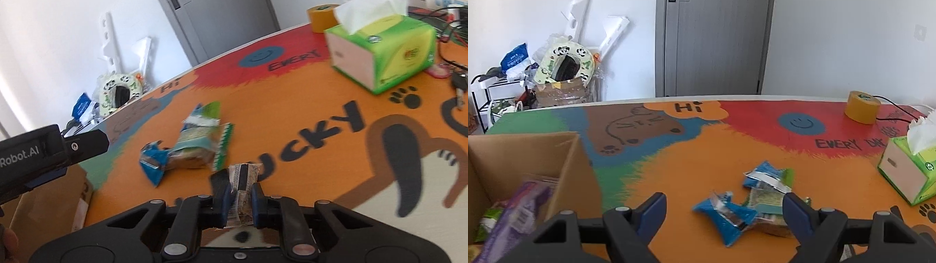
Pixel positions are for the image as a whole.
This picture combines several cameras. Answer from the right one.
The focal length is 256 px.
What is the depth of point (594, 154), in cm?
33.4
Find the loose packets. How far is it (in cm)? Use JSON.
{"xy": [747, 212], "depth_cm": 23.7}
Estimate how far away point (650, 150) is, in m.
0.36
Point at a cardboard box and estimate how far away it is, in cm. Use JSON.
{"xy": [522, 161], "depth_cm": 18.6}
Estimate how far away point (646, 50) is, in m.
1.71
